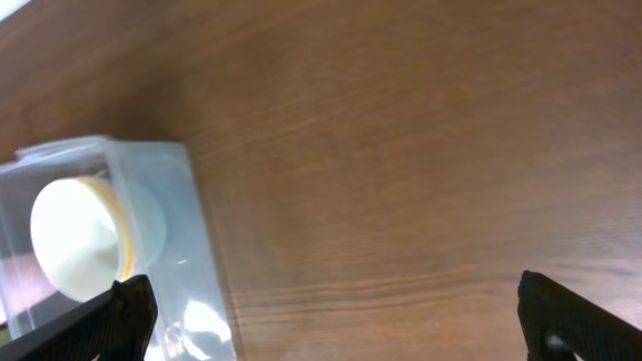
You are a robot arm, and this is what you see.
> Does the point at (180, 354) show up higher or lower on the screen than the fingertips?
lower
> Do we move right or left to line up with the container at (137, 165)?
left
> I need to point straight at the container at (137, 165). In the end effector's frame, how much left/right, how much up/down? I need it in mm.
left: 163 mm; down: 58 mm
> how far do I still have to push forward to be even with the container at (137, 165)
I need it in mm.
203 mm
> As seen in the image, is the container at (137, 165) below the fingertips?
no
